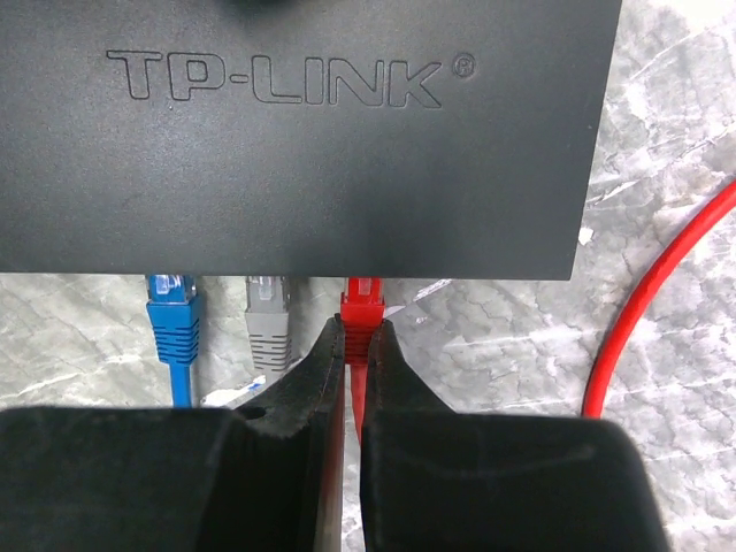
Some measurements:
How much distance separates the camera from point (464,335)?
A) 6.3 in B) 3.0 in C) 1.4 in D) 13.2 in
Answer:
A
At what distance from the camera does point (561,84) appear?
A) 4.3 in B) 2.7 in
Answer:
A
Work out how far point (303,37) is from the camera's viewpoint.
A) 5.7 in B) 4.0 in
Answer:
B
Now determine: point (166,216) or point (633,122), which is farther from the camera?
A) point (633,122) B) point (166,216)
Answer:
A
